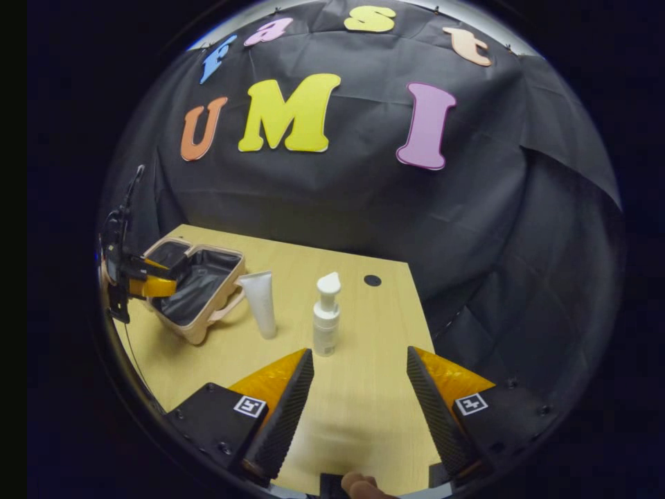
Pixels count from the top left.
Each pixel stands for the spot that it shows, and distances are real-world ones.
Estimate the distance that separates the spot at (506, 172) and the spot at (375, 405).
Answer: About 87 centimeters.
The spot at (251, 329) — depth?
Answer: About 43 centimeters.
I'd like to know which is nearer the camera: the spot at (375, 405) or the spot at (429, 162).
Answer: The spot at (375, 405).
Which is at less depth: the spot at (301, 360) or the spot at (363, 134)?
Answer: The spot at (301, 360).
